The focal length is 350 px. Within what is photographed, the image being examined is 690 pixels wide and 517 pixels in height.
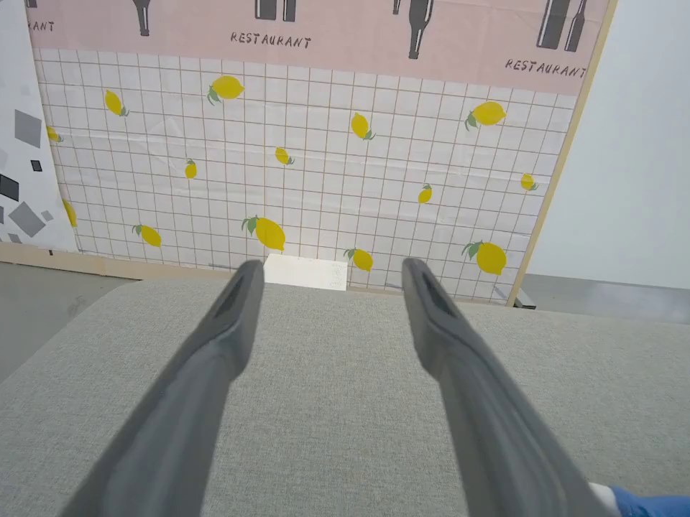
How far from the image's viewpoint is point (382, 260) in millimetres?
966

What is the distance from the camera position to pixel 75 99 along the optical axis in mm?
773

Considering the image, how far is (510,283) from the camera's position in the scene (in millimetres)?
989

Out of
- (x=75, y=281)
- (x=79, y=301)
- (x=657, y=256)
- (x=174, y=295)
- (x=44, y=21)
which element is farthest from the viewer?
(x=657, y=256)

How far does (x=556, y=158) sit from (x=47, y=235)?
139.5 cm

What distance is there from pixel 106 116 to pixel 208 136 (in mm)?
262

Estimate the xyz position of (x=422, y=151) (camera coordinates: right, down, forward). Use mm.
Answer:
(181, -254, 832)

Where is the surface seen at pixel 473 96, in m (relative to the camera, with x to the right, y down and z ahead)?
(0.282, -0.359, 0.776)

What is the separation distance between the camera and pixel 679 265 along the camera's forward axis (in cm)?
115.9

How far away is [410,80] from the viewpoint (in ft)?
2.494

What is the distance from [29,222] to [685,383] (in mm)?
1405

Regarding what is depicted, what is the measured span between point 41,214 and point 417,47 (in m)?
1.094

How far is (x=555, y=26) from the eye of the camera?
0.715m

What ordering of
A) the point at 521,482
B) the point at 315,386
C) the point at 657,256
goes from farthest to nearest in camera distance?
1. the point at 657,256
2. the point at 315,386
3. the point at 521,482

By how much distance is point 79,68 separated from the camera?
74.1cm

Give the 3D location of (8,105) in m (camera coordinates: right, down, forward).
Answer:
(-0.846, -0.384, 0.772)

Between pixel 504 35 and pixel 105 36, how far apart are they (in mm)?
868

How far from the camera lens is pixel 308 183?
870 millimetres

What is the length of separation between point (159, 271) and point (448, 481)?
3.226 ft

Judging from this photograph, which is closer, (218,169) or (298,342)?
(298,342)

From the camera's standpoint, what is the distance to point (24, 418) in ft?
0.803

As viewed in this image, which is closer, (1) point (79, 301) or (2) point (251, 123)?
(2) point (251, 123)
